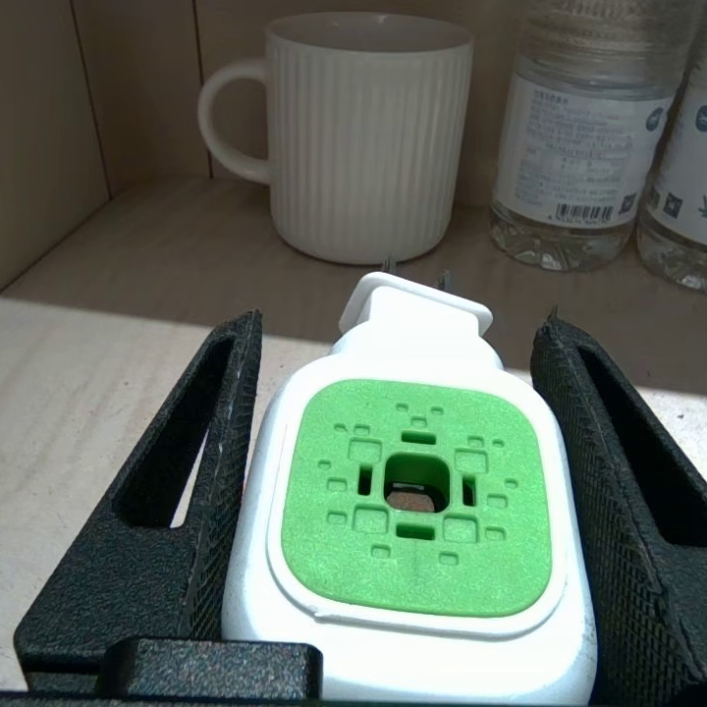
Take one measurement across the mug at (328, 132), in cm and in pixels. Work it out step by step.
Actual span: about 13.1 cm
Opposite edges: (198, 115), (459, 150)
Apparent span = sqrt((459 - 198)^2 + (150 - 115)^2) = 263 px
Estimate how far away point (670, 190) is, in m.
0.297
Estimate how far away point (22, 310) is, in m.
0.274
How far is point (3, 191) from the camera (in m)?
0.284
